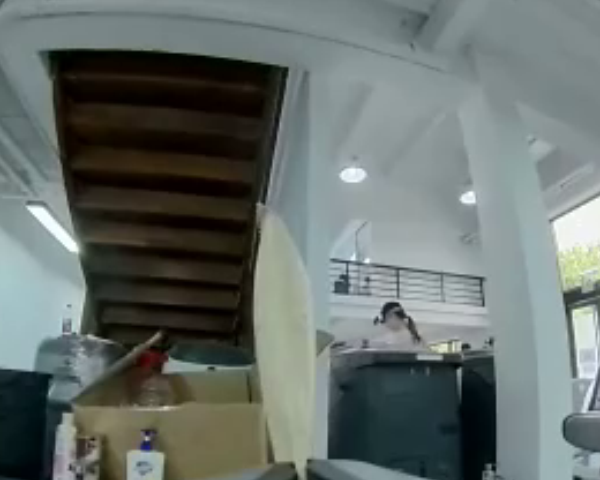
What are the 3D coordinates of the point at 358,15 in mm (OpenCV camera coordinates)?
(284, -1100, 1584)

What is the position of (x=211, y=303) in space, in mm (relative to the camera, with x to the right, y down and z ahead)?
(-710, 497, 2689)

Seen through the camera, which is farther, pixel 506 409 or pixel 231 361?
pixel 231 361

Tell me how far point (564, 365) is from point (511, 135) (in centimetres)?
109.4

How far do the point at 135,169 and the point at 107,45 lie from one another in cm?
74.8

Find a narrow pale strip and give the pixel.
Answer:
(282, 333)

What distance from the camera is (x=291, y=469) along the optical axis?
93 millimetres

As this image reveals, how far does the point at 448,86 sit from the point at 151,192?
1876 millimetres

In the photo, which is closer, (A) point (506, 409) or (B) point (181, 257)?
(A) point (506, 409)

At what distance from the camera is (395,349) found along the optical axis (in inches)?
51.24

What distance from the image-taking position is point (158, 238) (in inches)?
92.34

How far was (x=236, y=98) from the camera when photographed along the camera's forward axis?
1.913 meters

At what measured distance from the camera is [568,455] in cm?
100.2

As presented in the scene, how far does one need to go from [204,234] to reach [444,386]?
1828mm

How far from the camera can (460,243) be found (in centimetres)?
685.7

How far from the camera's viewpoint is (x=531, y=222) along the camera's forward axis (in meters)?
1.378

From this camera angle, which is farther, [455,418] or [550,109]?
[550,109]

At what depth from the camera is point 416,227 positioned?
263.93 inches
